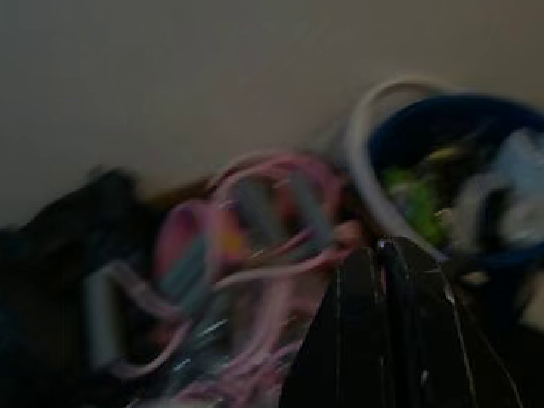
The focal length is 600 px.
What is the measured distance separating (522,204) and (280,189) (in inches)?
11.97

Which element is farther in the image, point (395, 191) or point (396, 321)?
point (395, 191)

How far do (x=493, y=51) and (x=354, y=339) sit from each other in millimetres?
861

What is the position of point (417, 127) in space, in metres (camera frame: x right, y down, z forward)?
(0.202, -0.105, 0.824)

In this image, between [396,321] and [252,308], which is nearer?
[396,321]

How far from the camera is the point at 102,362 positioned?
24.74 inches

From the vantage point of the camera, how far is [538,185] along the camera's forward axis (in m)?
0.74

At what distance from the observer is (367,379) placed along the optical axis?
2.84 inches

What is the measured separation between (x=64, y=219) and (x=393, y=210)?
14.97 inches

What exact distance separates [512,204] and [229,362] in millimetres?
394

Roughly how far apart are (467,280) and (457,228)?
74 mm

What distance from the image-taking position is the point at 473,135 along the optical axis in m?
0.82

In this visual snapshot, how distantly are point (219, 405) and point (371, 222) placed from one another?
264mm

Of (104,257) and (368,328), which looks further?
(104,257)

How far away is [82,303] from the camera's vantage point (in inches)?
26.29

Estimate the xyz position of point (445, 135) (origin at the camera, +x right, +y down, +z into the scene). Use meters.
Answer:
(0.242, -0.095, 0.822)

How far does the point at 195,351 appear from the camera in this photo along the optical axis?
637mm

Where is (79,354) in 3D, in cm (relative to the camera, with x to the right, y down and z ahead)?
(-19.1, 15.0, 63.5)

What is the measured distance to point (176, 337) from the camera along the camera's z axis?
2.093ft

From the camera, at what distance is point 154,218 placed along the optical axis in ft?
2.52

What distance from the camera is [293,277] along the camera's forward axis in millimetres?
638
